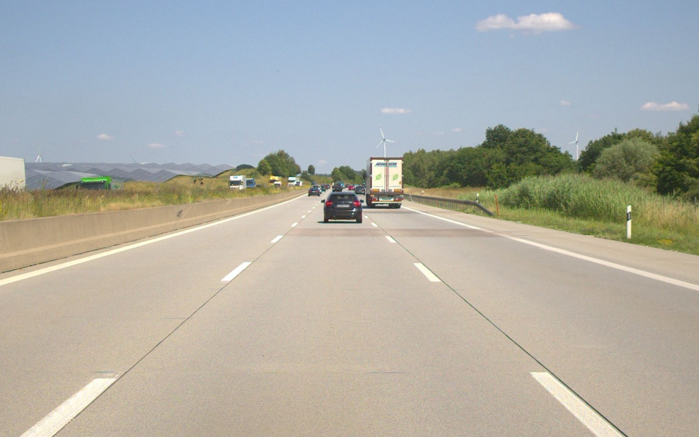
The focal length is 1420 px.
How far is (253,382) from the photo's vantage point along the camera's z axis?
11205 millimetres

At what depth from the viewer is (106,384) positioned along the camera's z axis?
11.1m

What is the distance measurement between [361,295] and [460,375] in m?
8.32

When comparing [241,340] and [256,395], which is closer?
[256,395]

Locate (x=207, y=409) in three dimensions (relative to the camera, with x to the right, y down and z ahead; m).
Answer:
(-0.99, 1.33, 9.96)

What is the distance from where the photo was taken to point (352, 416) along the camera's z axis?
9666 millimetres

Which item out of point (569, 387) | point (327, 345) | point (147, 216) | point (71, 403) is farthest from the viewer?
point (147, 216)

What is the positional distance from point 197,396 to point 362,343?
390cm

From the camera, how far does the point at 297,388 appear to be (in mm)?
10940

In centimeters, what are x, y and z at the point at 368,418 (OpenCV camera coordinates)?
(13, 133, 951)

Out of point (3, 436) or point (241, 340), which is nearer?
point (3, 436)

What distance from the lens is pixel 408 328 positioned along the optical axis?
15517 millimetres

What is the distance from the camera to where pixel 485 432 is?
8921 millimetres

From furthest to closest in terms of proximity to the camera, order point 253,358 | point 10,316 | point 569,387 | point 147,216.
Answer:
point 147,216 > point 10,316 > point 253,358 > point 569,387

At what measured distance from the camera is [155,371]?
11835 millimetres

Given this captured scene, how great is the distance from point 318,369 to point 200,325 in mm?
4004

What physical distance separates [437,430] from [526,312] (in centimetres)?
869

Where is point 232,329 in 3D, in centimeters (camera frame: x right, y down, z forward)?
(-127, 119, 1533)

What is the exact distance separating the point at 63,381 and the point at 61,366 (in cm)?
84

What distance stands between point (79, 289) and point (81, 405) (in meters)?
11.4

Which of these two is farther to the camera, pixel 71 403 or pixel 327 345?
pixel 327 345

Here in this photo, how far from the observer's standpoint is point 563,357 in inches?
508

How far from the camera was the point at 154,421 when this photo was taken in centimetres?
942
